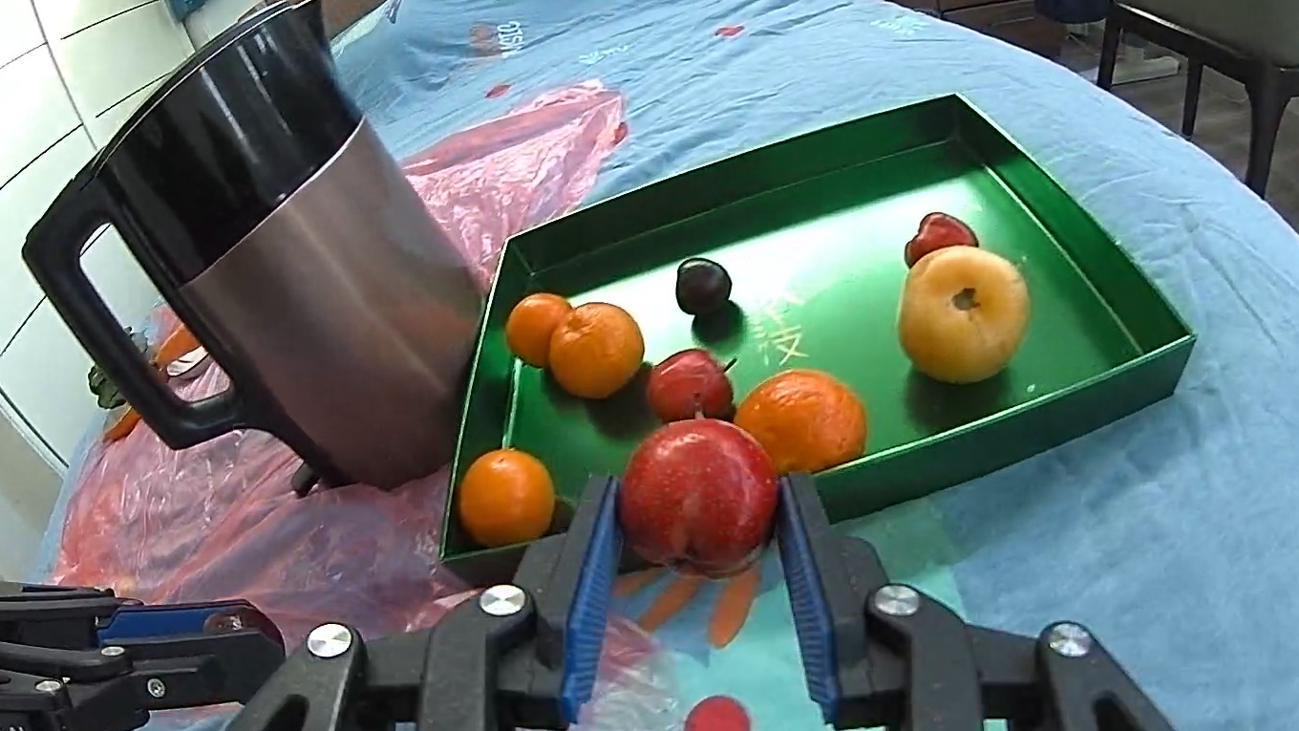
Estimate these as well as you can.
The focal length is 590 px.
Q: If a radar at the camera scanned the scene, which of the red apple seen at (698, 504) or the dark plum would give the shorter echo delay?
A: the red apple
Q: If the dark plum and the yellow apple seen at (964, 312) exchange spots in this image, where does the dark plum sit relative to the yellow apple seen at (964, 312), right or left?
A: right
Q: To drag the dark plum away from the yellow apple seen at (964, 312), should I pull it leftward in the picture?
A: yes
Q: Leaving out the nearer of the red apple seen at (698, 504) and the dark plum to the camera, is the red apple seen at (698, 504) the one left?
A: no
